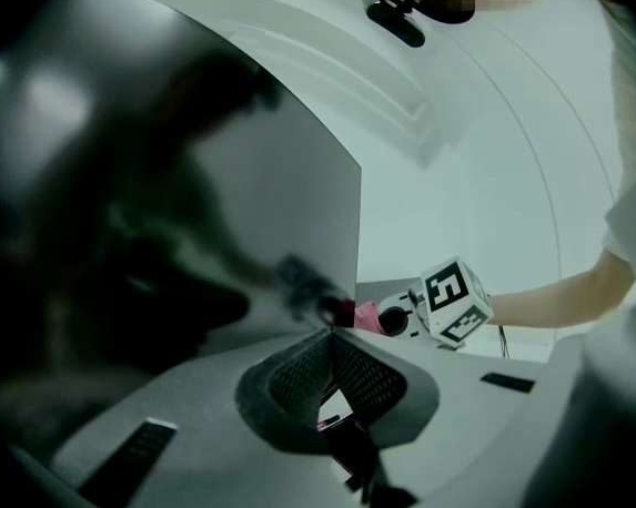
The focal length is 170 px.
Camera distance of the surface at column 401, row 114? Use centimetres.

63.3 centimetres

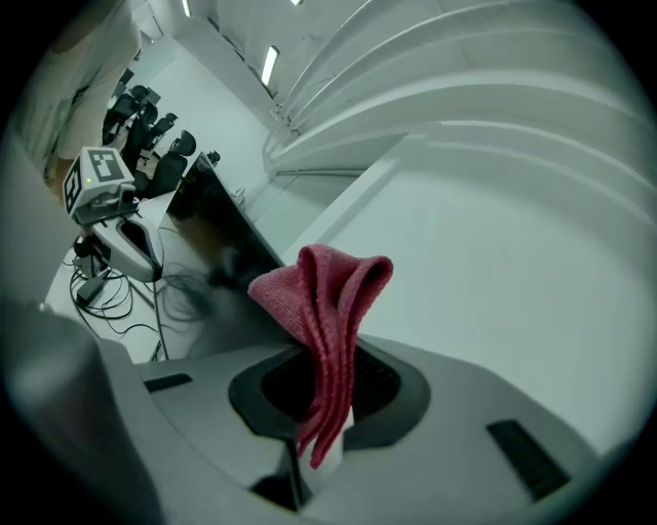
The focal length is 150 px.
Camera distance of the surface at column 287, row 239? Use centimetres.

100.9 centimetres

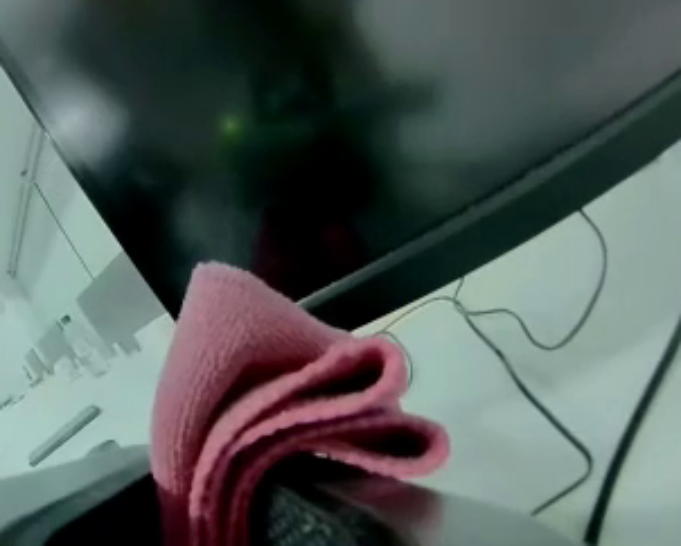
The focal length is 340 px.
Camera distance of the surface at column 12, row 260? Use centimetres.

204.5 centimetres

